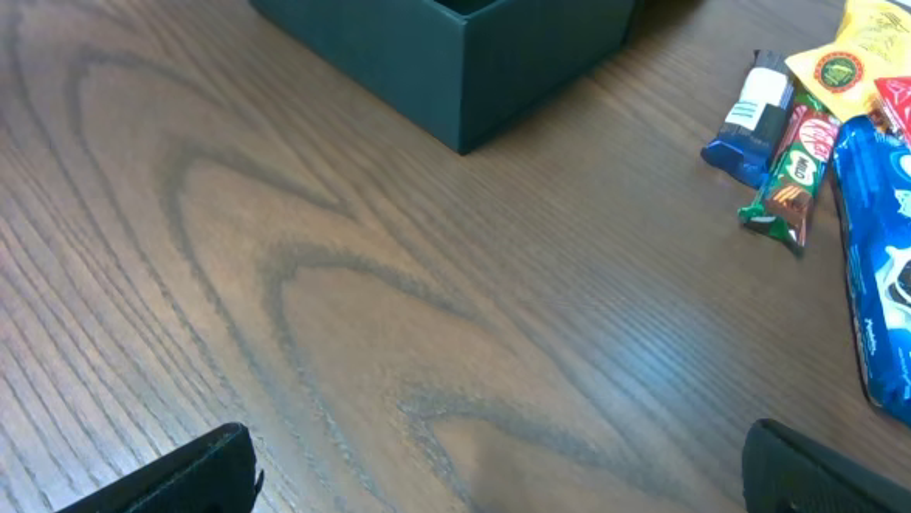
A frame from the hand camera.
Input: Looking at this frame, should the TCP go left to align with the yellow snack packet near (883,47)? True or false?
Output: False.
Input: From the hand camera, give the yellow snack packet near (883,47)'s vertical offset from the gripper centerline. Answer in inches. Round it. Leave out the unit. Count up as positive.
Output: 3
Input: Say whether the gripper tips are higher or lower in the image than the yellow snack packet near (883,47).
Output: Lower.
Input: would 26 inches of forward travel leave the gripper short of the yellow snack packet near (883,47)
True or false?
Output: False.
